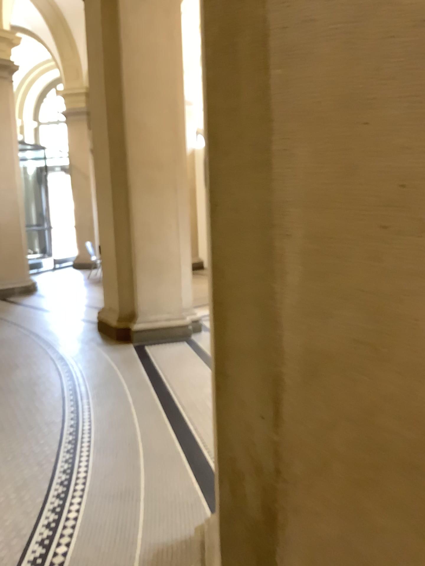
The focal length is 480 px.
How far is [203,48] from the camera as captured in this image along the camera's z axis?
115 cm

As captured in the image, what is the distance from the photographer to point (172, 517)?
231 centimetres

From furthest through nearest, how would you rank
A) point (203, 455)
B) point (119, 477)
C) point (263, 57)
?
point (203, 455) > point (119, 477) > point (263, 57)

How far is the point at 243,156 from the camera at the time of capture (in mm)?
1127

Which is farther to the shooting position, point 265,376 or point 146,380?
point 146,380

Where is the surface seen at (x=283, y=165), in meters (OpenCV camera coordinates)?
(0.13, -0.22, 0.92)

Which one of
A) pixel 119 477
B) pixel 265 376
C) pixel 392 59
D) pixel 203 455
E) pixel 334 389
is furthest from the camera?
pixel 203 455

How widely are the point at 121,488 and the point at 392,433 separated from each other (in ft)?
6.53

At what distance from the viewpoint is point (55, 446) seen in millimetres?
3047

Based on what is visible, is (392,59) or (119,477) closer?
(392,59)

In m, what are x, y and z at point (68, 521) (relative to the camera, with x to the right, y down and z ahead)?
(-0.70, 1.16, 2.31)

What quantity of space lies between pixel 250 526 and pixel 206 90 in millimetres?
1130

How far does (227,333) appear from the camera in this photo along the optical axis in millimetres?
1217

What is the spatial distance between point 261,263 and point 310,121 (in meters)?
0.37

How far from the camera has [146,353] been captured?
4.91 m

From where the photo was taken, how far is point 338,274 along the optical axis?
36.5 inches

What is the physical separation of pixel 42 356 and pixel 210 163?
4.16 metres

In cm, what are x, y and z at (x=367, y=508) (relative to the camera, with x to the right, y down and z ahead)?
(32, 47, 98)

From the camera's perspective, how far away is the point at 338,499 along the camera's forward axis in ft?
3.26

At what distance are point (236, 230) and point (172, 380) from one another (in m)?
3.19

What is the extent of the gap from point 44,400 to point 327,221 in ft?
11.3

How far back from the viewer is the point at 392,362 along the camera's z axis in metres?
0.93

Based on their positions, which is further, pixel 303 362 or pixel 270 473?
pixel 270 473
